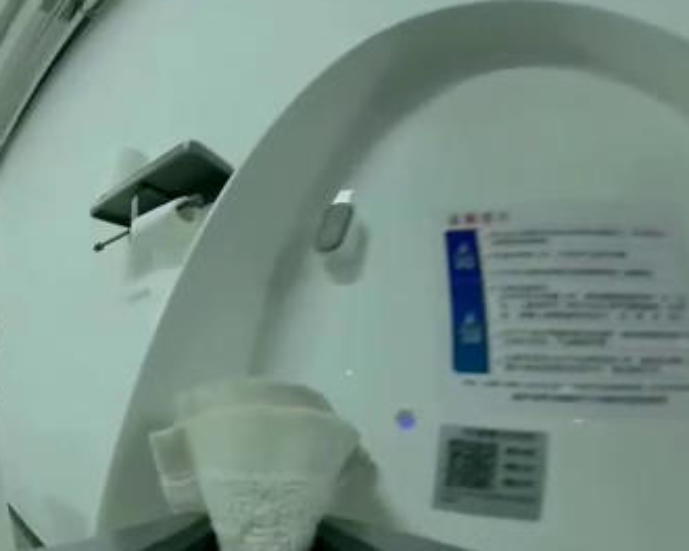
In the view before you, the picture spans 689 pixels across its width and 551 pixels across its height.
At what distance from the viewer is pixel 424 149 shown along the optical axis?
21.4 cm

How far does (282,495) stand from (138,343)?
0.55 m

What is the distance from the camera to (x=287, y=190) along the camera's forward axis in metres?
0.19

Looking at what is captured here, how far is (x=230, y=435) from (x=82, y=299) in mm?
794

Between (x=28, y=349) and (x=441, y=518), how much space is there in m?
1.28

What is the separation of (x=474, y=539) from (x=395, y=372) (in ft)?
0.28

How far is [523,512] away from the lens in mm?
110

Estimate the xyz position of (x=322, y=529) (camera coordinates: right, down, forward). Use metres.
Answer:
(-0.003, 0.072, 0.073)

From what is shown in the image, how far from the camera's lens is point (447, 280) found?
0.547 feet

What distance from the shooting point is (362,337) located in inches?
6.47

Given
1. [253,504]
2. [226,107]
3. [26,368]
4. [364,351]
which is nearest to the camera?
[253,504]

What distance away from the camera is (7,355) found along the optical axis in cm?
83.0

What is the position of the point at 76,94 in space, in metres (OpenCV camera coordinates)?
(-0.988, -0.816, 0.959)

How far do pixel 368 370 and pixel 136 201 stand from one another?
0.47m

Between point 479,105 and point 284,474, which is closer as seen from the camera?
point 284,474

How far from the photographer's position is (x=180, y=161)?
16.22 inches

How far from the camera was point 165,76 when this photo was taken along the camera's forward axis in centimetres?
65.7

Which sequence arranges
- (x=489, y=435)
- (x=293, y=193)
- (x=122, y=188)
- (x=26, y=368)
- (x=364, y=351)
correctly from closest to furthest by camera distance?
(x=489, y=435)
(x=364, y=351)
(x=293, y=193)
(x=122, y=188)
(x=26, y=368)

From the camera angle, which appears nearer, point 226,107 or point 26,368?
point 226,107

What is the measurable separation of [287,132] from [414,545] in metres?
0.21

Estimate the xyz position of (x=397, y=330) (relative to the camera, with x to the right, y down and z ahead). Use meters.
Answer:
(0.027, 0.027, 0.161)

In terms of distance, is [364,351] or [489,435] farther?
[364,351]

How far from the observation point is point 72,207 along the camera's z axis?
728 mm
